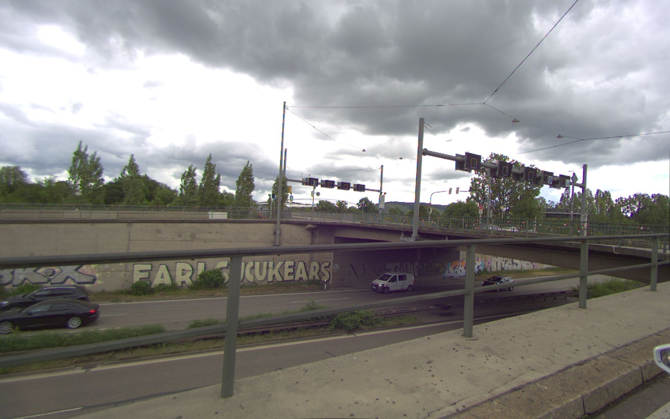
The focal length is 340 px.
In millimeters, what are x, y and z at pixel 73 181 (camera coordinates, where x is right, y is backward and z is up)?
(-27248, -35453, 3041)

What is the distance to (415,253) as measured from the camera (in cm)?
4522

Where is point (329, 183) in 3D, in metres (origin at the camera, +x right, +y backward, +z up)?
(-1.28, -57.92, 4.65)

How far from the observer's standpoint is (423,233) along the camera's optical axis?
1006 inches

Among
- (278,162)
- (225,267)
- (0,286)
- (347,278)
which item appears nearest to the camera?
(0,286)

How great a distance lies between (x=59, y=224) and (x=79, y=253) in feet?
8.31

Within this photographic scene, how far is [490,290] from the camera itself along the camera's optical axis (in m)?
37.8

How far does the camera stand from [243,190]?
44.8 meters

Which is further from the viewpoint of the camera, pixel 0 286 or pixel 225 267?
pixel 225 267

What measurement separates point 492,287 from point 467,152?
19.8 meters

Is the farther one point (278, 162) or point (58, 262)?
point (278, 162)

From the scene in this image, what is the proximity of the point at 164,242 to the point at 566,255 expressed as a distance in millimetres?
29789

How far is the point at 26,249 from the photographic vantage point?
83.9 feet

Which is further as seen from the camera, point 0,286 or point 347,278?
point 347,278

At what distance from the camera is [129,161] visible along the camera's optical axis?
3916 centimetres

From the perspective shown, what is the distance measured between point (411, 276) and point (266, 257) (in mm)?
15481

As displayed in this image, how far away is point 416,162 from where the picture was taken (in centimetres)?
2517

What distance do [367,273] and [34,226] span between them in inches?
1224

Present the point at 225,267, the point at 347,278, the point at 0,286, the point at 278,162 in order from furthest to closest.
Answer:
the point at 347,278
the point at 278,162
the point at 225,267
the point at 0,286

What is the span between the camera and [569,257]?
58.5 ft

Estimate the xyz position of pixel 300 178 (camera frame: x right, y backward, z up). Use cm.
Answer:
(-607, -5567, 519)

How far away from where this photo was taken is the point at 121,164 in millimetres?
39447

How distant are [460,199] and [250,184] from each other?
4853 cm
